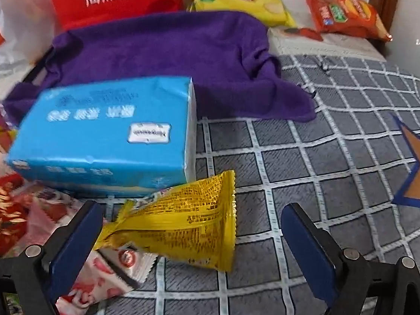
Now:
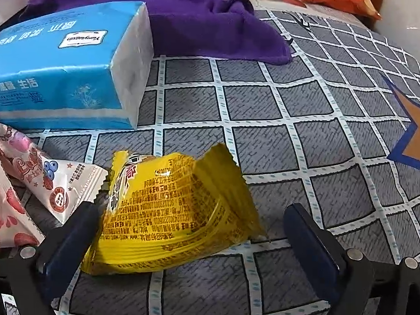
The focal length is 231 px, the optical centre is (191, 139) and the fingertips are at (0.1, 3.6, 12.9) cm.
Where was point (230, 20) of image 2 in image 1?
[264, 87]
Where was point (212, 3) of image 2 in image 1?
[240, 51]
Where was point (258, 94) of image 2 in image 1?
[290, 156]
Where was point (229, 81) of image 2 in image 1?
[265, 145]
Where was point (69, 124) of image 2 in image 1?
[135, 194]
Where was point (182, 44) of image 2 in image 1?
[221, 109]
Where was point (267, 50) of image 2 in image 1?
[295, 109]
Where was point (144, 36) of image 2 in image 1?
[193, 110]
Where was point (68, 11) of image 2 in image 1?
[118, 87]
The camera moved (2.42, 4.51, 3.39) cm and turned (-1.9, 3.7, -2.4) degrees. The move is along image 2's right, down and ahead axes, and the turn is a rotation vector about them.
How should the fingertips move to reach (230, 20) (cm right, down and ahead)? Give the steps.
Match in image 1: (264, 87)
Lens distortion: too large to triangulate
Depth by eye ≈ 16.5 cm
Right of the camera ≈ 3.1 cm
Down from the camera ≈ -9.6 cm
Offset = (right, down, depth) - fingertips = (3.1, -9.6, 16.5) - (0.1, 3.6, 12.9) = (3.0, -13.2, 3.6) cm
Between the fingers? no
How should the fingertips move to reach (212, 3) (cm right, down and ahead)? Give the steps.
Match in image 1: (240, 51)
Lens distortion: too large to triangulate
Depth by eye ≈ 23.6 cm
Right of the camera ≈ 2.5 cm
Down from the camera ≈ -15.9 cm
Offset = (right, down, depth) - fingertips = (2.5, -15.9, 23.6) - (0.1, 3.6, 12.9) = (2.4, -19.5, 10.7) cm
Between the fingers? no
